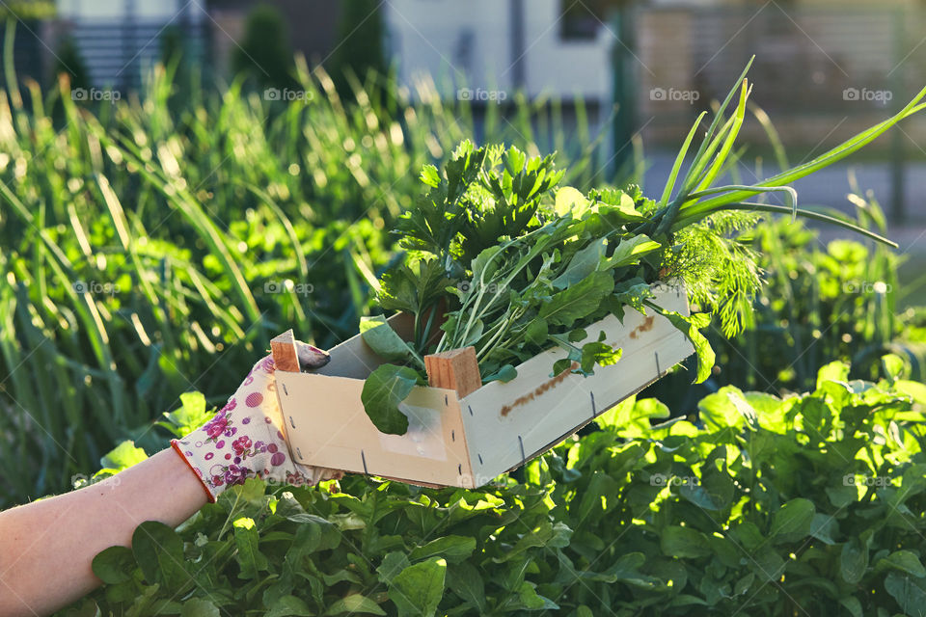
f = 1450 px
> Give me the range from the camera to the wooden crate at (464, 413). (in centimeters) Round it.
115 cm.
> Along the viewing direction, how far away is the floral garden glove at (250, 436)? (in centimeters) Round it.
130 cm.
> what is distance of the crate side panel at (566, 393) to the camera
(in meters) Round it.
1.25 m.
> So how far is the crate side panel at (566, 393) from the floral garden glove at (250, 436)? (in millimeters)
287 mm.
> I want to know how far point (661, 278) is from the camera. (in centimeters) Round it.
132 cm.
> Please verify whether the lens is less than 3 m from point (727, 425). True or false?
True.
